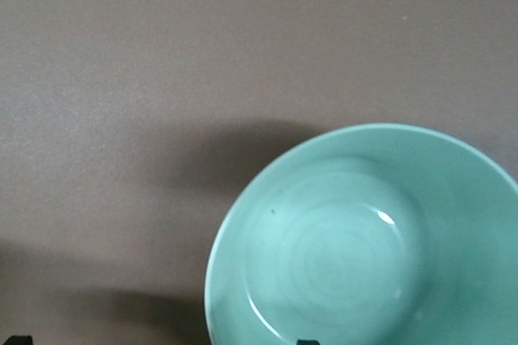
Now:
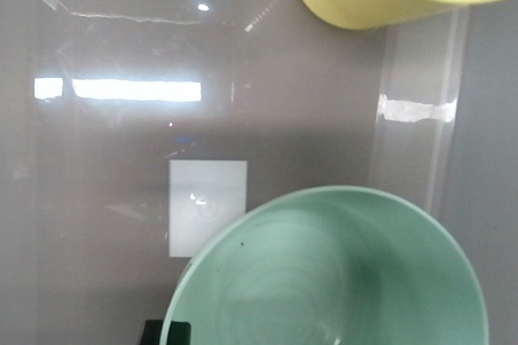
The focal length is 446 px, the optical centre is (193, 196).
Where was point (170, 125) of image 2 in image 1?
out of view
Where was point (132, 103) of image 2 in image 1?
out of view
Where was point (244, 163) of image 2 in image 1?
out of view
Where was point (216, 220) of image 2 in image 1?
out of view
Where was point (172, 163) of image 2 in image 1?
out of view
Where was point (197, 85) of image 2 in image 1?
out of view
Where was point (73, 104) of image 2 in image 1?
out of view
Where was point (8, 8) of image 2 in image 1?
out of view
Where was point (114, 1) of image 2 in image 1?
out of view
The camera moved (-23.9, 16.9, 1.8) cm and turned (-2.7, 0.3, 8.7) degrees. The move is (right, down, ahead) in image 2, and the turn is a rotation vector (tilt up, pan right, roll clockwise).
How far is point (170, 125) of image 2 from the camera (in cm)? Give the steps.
Same point in image 1: out of view, so can't triangulate
Estimated depth: about 20.3 cm
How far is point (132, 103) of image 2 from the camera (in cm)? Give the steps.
Same point in image 1: out of view, so can't triangulate
Estimated depth: about 20.1 cm
